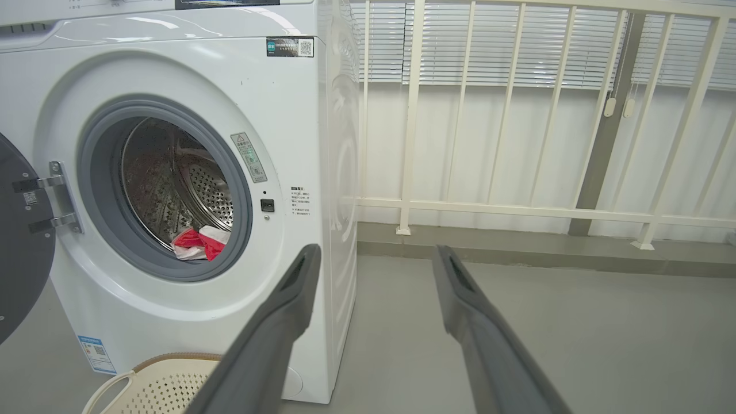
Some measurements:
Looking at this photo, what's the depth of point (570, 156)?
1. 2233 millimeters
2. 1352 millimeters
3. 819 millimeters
2
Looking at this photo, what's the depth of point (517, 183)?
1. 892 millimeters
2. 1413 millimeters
2
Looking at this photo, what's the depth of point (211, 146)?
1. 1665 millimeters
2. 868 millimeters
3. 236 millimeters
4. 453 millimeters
4
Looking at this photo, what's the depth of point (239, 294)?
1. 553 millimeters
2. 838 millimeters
1
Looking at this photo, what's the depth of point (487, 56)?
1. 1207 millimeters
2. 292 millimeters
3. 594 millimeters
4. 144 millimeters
1
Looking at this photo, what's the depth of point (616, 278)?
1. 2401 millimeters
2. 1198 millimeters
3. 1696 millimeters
2
